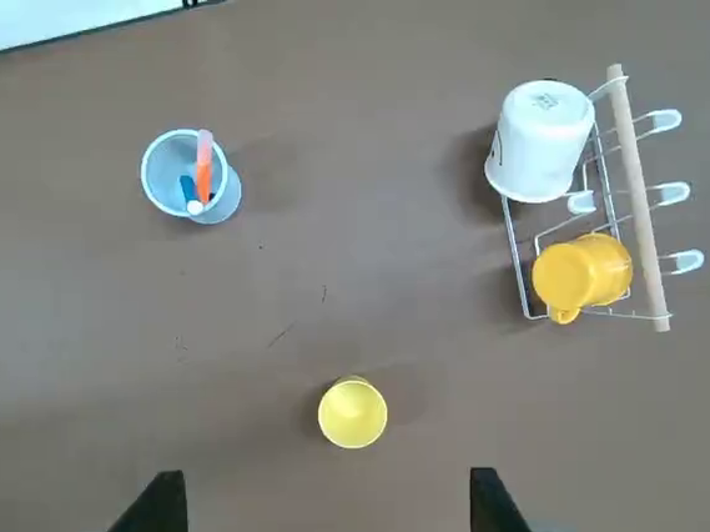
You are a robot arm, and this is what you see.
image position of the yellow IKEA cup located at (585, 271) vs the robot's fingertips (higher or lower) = higher
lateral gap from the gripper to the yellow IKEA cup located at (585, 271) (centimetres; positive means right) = 21.8
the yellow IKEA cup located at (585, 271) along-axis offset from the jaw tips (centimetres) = 29.9
